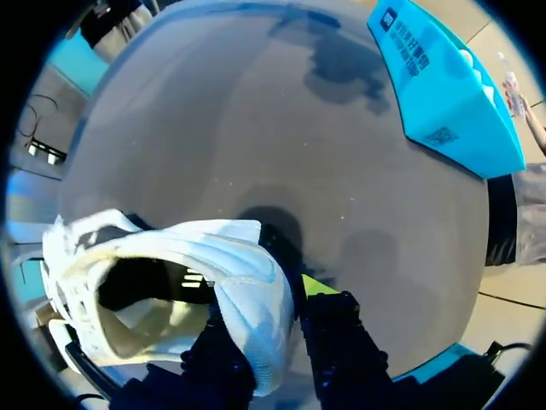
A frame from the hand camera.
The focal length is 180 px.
d(the surface at (356, 260), the surface at (424, 122)): 18.7 cm
estimated depth of the surface at (424, 122): 15.0 cm
the surface at (147, 208) z distance from camera: 15.8 cm
